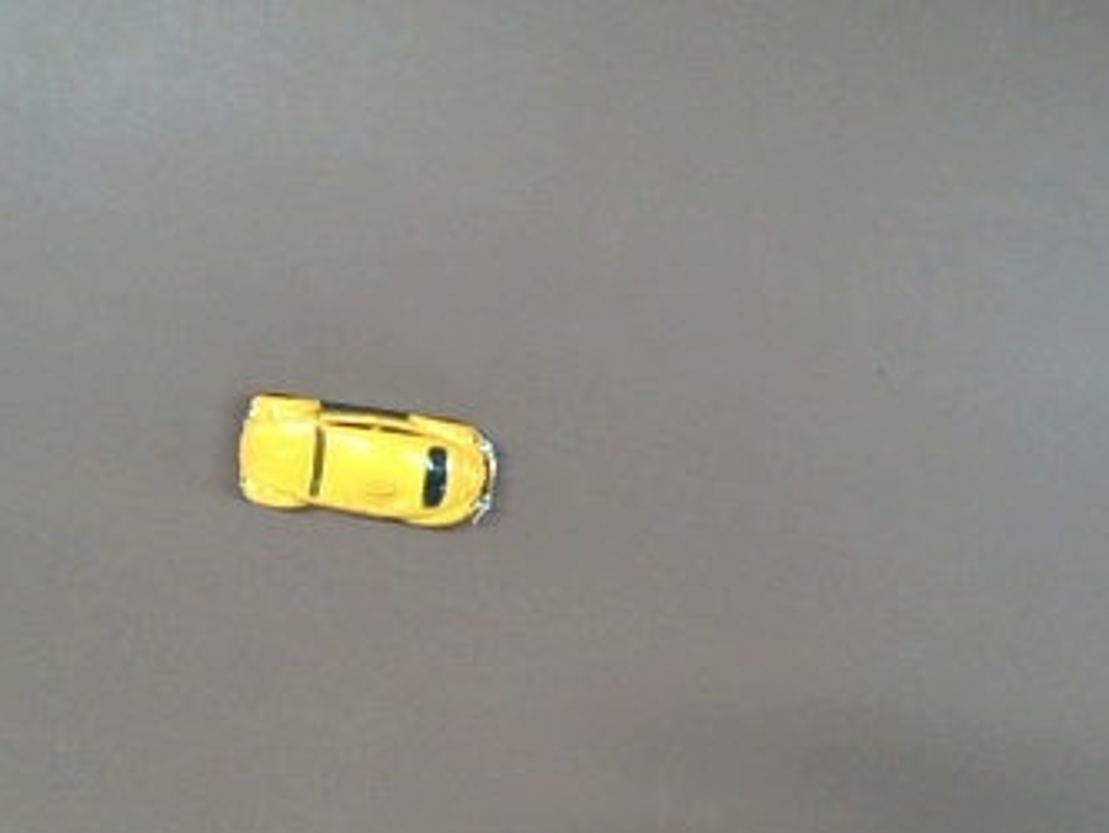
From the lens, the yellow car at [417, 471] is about 53.9 cm away.
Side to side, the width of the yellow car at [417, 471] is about 4.4 cm.
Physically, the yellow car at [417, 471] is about 10.7 cm in length.
